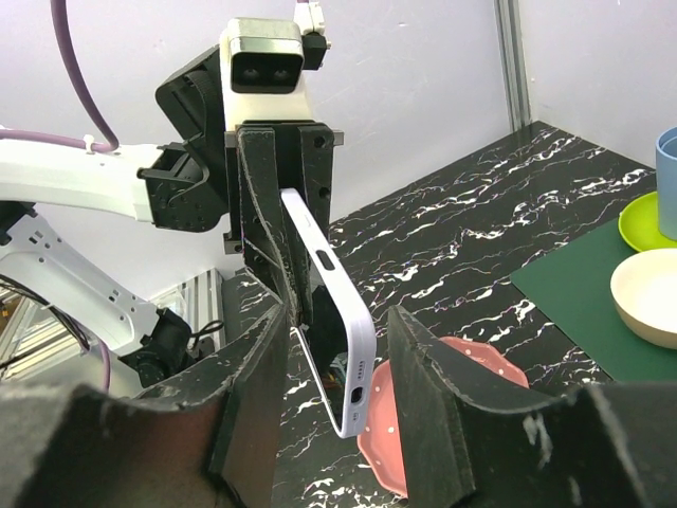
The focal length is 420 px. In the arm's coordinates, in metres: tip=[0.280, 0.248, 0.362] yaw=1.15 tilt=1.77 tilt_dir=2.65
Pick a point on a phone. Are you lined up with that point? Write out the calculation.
Phone: at (344, 383)
Where the gripper would land if lowered straight down: (357, 350)
Gap right in the image ~ -0.014 m
Gap up in the image ~ 0.005 m (measured in the arm's xy plane; from this camera angle, the point appears below the landing spot)
Image right, in the arm's axes = (cos(yaw), sin(yaw)) = (cos(1.15), sin(1.15)) = (0.408, 0.913)
Image up, in the arm's axes = (-sin(yaw), cos(yaw)) = (-0.913, 0.408)
Move = gap right * image right + gap up * image up = -0.014 * (0.408, 0.913) + 0.005 * (-0.913, 0.408) = (-0.010, -0.011) m
Target = tip + move = (0.280, 0.248) + (-0.010, -0.011) = (0.270, 0.237) m
Length of the move = sqrt((-0.010)**2 + (-0.011)**2) = 0.015 m
Lined up (within 0.02 m)? 0.015 < 0.02, so yes
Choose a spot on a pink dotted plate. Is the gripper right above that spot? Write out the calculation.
Pink dotted plate: at (379, 447)
Where the gripper would land if lowered straight down: (357, 350)
Gap right in the image ~ -0.072 m (measured in the arm's xy plane; from this camera angle, the point appears right of the landing spot)
Gap up in the image ~ 0.128 m (measured in the arm's xy plane; from this camera angle, the point appears below the landing spot)
Image right, in the arm's axes = (cos(yaw), sin(yaw)) = (cos(1.15), sin(1.15)) = (0.408, 0.913)
Image up, in the arm's axes = (-sin(yaw), cos(yaw)) = (-0.913, 0.408)
Move = gap right * image right + gap up * image up = -0.072 * (0.408, 0.913) + 0.128 * (-0.913, 0.408) = (-0.146, -0.014) m
Target = tip + move = (0.280, 0.248) + (-0.146, -0.014) = (0.134, 0.234) m
Length of the move = sqrt((-0.146)**2 + (-0.014)**2) = 0.147 m
Lined up (within 0.02 m)? 0.147 >= 0.02, so no
